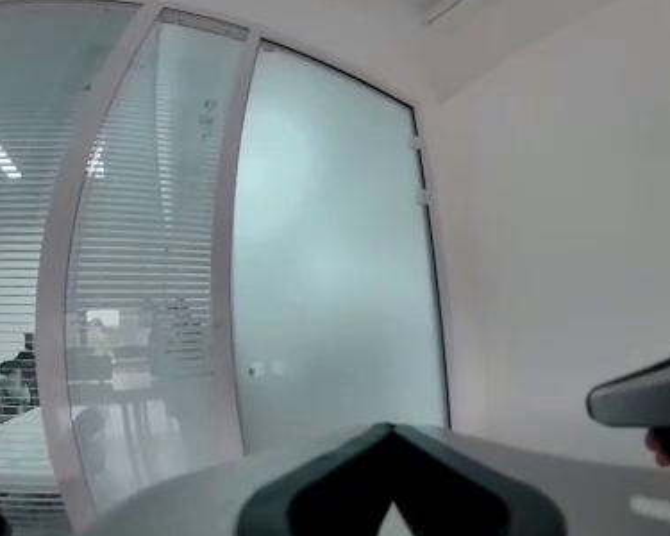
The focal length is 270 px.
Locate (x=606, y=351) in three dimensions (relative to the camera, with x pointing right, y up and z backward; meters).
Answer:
(0.973, -0.290, -0.651)

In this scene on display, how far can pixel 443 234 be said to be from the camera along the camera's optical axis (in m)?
1.17

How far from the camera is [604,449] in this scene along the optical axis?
0.57 meters

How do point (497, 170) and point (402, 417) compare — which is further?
point (497, 170)

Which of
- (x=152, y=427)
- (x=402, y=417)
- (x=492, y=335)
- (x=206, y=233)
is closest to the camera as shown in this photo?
(x=152, y=427)

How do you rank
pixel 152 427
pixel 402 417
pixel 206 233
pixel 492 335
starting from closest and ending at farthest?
pixel 152 427 < pixel 206 233 < pixel 402 417 < pixel 492 335

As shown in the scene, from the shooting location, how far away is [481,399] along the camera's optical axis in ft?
3.53

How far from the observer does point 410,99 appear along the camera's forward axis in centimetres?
130.4

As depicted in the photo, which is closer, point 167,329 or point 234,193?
point 167,329

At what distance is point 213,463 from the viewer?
1.847 feet

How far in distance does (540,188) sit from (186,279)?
1319 millimetres

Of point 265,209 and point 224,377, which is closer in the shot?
point 224,377

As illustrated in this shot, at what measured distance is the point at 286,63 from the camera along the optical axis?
0.99 metres

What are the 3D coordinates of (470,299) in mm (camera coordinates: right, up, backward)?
(652, -146, -1183)

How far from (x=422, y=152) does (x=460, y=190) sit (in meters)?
0.28

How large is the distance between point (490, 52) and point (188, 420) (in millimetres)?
2046

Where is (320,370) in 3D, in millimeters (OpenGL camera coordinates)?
(-48, -308, -778)

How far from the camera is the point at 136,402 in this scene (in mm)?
526

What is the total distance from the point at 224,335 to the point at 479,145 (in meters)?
1.40

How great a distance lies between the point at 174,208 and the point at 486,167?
1303 mm

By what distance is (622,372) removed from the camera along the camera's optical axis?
0.58 m

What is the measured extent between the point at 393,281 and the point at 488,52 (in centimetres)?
141.3

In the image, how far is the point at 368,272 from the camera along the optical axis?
0.95 meters
